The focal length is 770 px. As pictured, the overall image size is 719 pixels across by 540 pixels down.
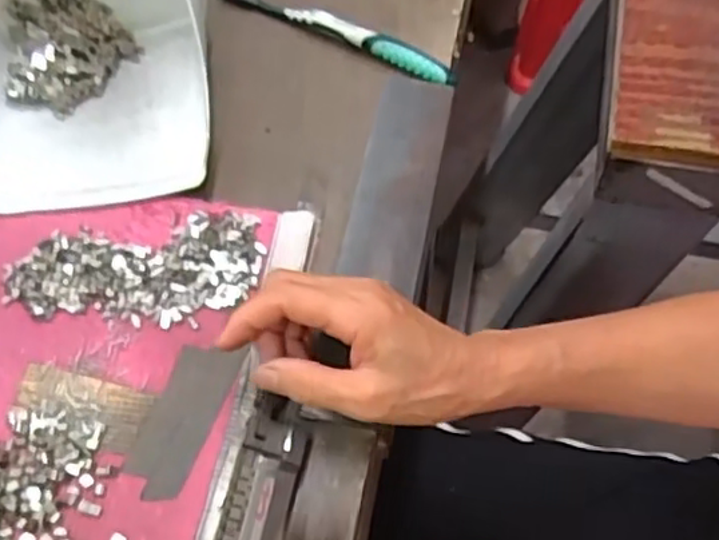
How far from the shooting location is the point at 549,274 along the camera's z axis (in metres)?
0.679

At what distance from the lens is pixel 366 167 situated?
50.6 centimetres

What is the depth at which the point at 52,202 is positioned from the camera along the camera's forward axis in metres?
0.494

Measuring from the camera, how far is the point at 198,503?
38.7 centimetres

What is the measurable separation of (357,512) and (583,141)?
68.4 cm

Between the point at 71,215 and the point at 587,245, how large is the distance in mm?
405

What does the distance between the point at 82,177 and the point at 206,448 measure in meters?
0.199

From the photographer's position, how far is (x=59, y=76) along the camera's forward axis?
0.537m

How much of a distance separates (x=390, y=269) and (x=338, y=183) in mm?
74

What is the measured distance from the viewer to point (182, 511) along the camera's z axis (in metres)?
0.384

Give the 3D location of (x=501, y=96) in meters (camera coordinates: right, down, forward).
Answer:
(0.266, -0.306, 1.499)

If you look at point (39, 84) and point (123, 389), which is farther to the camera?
point (39, 84)

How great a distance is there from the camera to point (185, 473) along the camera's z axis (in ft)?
1.297

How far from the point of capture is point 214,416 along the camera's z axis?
412 mm

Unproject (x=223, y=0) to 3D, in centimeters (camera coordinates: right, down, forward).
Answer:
(-9.4, -18.2, 59.2)

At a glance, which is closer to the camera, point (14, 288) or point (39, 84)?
point (14, 288)

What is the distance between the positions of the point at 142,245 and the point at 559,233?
369 millimetres

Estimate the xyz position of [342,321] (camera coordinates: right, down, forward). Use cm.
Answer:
(-0.7, 2.7, 37.0)

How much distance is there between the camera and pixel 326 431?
1.359 ft

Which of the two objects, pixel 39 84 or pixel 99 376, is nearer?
pixel 99 376

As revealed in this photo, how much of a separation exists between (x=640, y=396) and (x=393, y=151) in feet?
0.720
